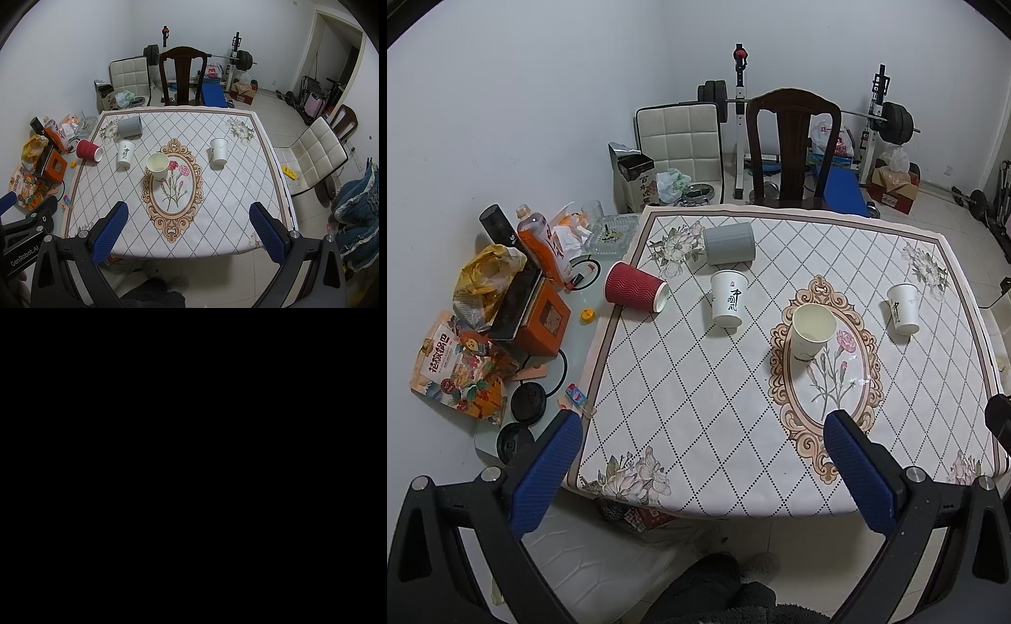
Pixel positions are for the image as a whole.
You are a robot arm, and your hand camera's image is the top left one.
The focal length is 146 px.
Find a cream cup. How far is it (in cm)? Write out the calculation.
Location: (158, 166)
Endpoints: (150, 171), (169, 159)
Apparent size = √((169 - 150)² + (171 - 159)²) = 22 px
Physical size ≈ 6.9 cm
Depth = focal length · physical size / apparent size = 146 · 6.9 / 22 = 45.8 cm
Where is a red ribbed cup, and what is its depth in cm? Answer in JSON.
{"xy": [88, 150], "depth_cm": 50.2}
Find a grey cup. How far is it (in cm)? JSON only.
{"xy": [129, 126], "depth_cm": 58.1}
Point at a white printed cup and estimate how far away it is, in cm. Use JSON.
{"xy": [126, 152], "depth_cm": 51.6}
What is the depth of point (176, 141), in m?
0.627
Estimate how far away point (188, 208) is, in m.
0.469
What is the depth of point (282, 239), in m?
0.063
